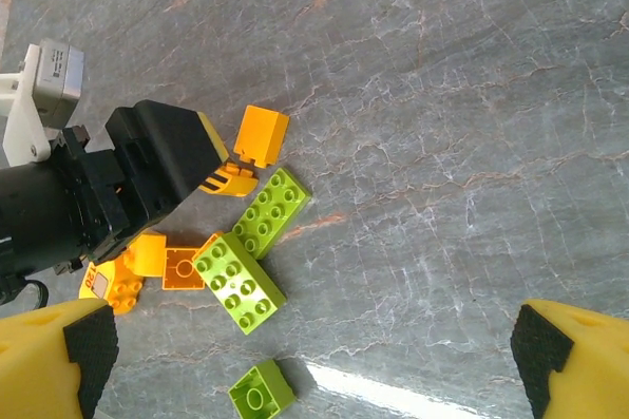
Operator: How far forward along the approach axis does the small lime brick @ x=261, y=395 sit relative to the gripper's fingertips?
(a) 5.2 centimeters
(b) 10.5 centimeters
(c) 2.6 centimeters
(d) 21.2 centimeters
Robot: (b) 10.5 centimeters
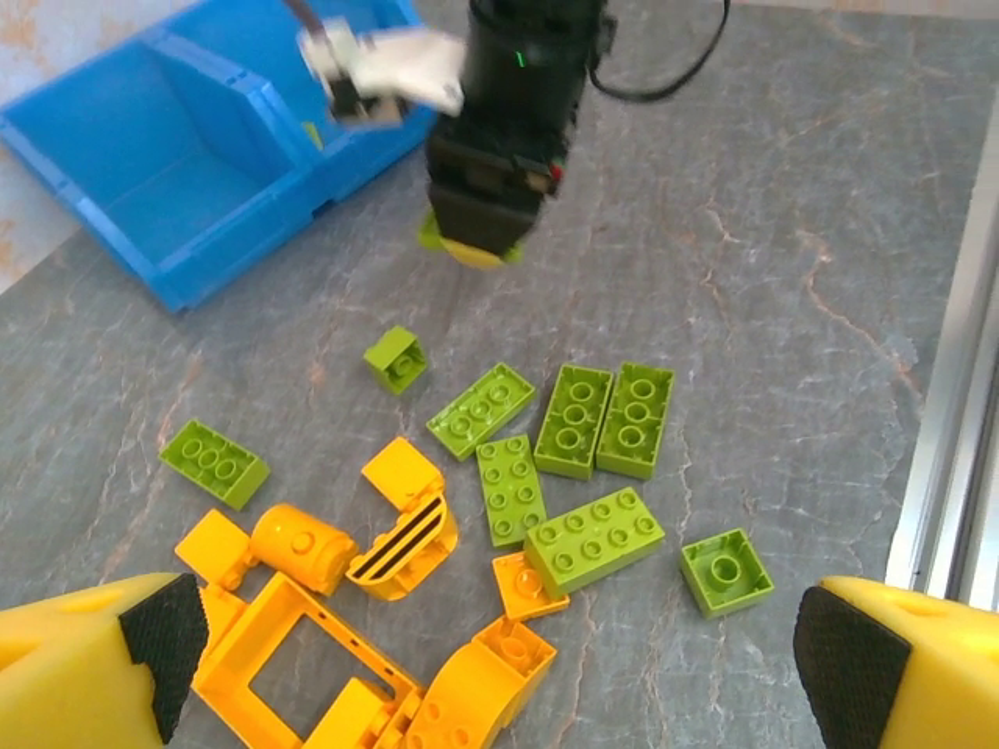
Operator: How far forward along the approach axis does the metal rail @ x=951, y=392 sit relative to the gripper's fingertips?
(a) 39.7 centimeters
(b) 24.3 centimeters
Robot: (b) 24.3 centimeters
